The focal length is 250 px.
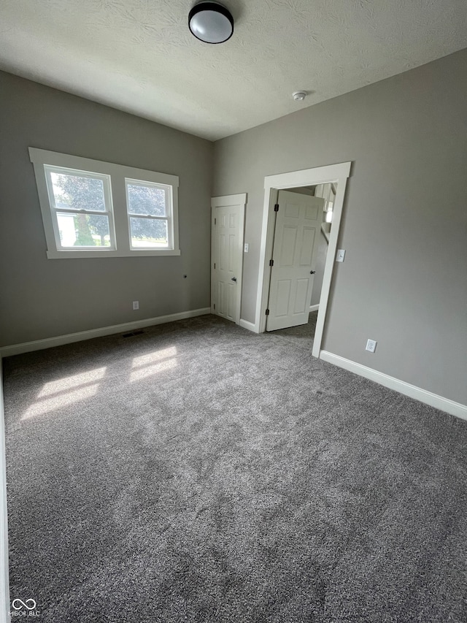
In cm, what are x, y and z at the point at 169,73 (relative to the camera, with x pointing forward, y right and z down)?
(226, -59, -219)

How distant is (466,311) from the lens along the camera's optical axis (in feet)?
6.73

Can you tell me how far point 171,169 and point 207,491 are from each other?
396cm

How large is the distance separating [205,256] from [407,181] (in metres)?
3.03

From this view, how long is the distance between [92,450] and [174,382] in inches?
36.2

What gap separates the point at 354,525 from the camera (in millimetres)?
1327

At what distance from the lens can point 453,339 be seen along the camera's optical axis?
214cm

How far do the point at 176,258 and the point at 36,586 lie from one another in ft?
11.9

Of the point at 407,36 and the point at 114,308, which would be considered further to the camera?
the point at 114,308

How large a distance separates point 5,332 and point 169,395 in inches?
83.8

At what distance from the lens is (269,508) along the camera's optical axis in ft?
4.56

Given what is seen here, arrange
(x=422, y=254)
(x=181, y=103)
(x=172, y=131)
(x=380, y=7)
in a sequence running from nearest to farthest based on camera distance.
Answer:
(x=380, y=7) → (x=422, y=254) → (x=181, y=103) → (x=172, y=131)

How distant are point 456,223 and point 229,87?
2440mm

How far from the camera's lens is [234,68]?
214 centimetres

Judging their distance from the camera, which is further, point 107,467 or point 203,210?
point 203,210

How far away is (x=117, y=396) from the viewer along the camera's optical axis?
2.26m

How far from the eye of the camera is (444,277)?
2119 mm

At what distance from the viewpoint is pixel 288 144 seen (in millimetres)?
3010

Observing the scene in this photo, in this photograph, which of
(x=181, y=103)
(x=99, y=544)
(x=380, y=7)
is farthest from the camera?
(x=181, y=103)

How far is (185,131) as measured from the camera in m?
3.63

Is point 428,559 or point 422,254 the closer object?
point 428,559

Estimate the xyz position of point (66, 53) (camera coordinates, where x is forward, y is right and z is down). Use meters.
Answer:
(2.08, -1.42, -2.19)

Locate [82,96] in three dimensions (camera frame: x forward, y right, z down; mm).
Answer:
(2783, -1720, -2445)
